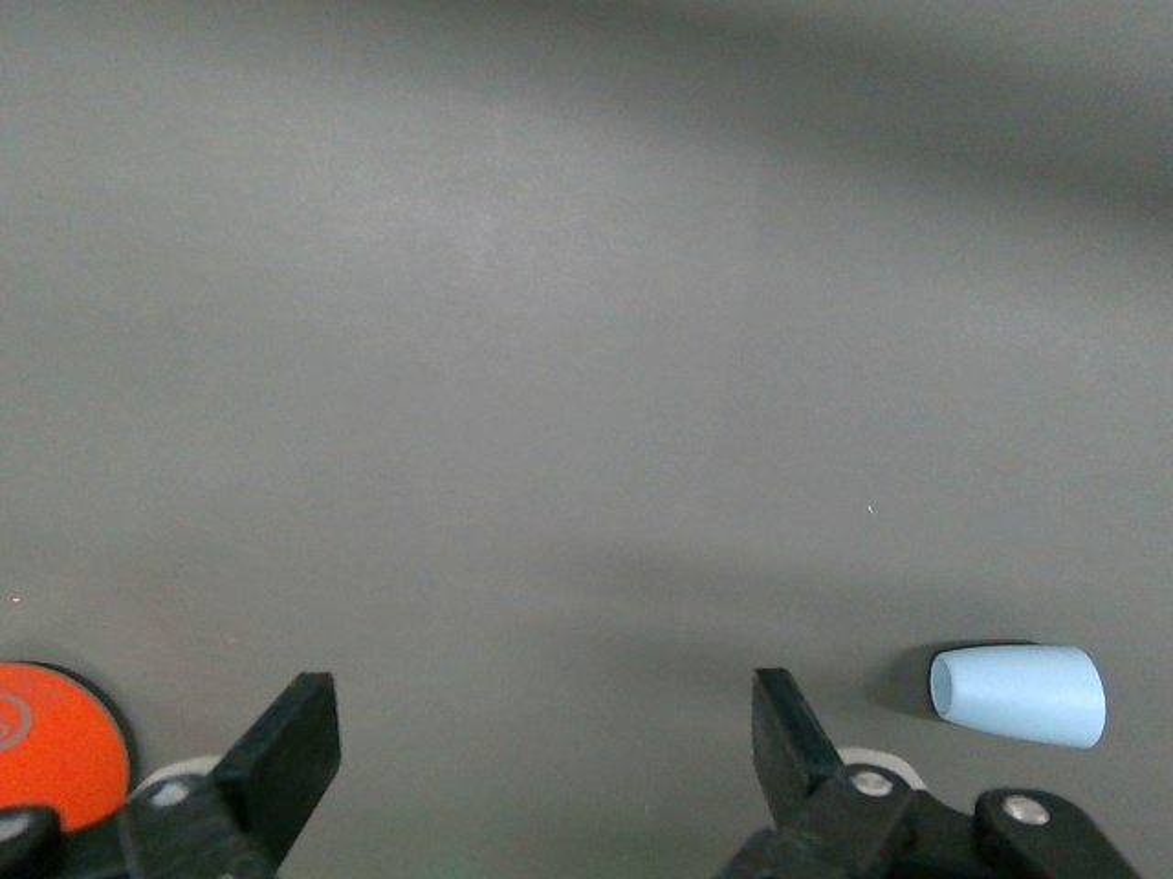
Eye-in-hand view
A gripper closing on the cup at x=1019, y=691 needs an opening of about 7.3 centimeters.
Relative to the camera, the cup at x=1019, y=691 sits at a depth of 56.1 centimeters.
